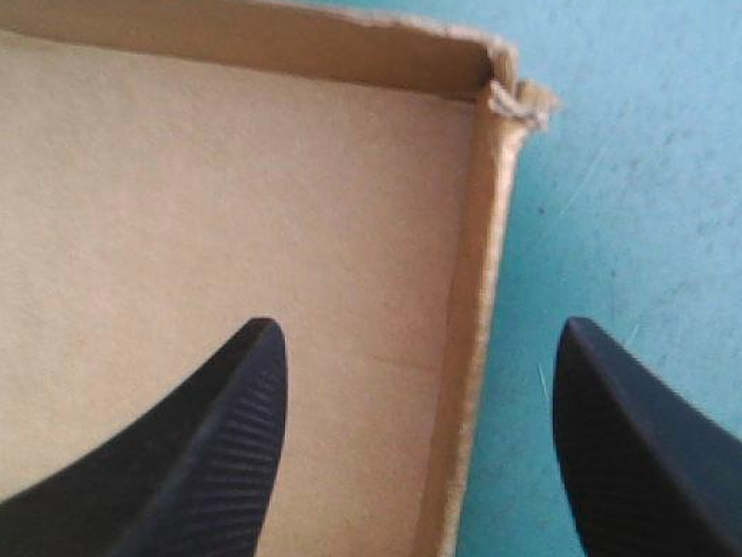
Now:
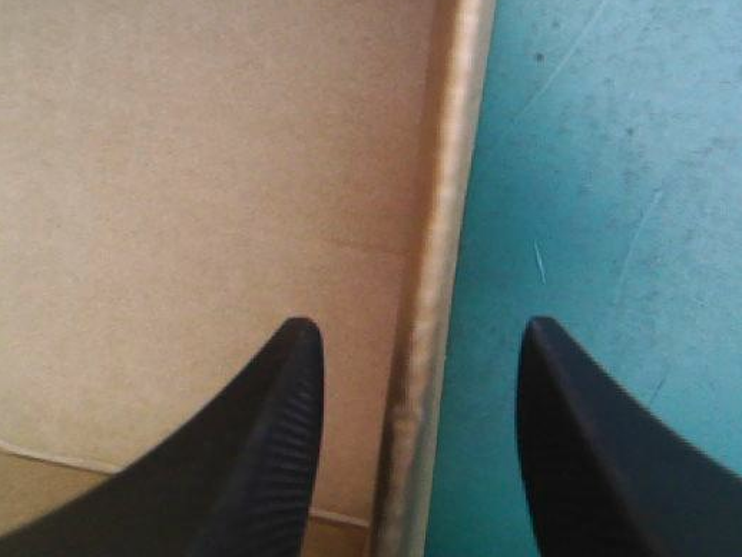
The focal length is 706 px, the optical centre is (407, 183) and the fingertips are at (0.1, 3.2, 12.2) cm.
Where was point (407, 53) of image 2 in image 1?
[438, 204]
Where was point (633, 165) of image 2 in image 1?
[617, 301]
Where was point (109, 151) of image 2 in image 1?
[194, 277]
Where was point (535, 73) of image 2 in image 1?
[537, 224]
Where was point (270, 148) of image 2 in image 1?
[325, 278]
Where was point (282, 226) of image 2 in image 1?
[332, 343]
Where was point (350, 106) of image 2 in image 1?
[391, 246]
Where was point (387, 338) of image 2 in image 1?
[418, 441]
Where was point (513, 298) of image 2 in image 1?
[521, 410]
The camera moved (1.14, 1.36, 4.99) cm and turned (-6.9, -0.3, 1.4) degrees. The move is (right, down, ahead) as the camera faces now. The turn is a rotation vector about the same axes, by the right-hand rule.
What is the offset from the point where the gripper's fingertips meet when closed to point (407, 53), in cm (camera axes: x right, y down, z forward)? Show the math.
Same point in image 1: (438, 204)
Lens distortion: small
Corrected for the turn = (438, 204) rotated by (6.9, 0.3, -1.4) degrees = (441, 118)
Disparity in y = 118 - 53 = 65 px
Pixels from centre = 118 - 183 = -65 px
Depth = (focal length · move down - pixels from centre · move ahead) / disparity = (706 · 1.36 - (-65) · 4.99) / 65 = (960.16 - (-324.35)) / 65 = 1284.51 / 65 = 19.8 cm
Right of the camera = (x - centre x) · depth / focal length = (407 - 407) · 19.8 / 706 = 0.0 cm
Down from the camera = (y - centre y) · depth / focal length = (53 - 183) · 19.8 / 706 = -3.6 cm
Offset = (right, down, depth) - fingertips = (0.0, -3.6, 19.8) - (0.1, 3.2, 12.2) = (-0.1, -6.8, 7.6) cm
Is that point where the fingertips would close? no
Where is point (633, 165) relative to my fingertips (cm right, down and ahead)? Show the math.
Same point in image 1: (617, 301)
Lens distortion: small
Corrected for the turn = (617, 301) rotated by (6.9, 0.3, -1.4) degrees = (620, 210)
Disparity in y = 210 - 165 = 45 px
Pixels from centre = 210 - 183 = 27 px
Depth = (focal length · move down - pixels from centre · move ahead) / disparity = (706 · 1.36 - 27 · 4.99) / 45 = (960.16 - 134.73) / 45 = 825.43 / 45 = 18.3 cm
Right of the camera = (x - centre x) · depth / focal length = (633 - 407) · 18.3 / 706 = 5.9 cm
Down from the camera = (y - centre y) · depth / focal length = (165 - 183) · 18.3 / 706 = -0.5 cm
Offset = (right, down, depth) - fingertips = (5.9, -0.5, 18.3) - (0.1, 3.2, 12.2) = (5.8, -3.7, 6.1) cm
Is that point where the fingertips would close? no
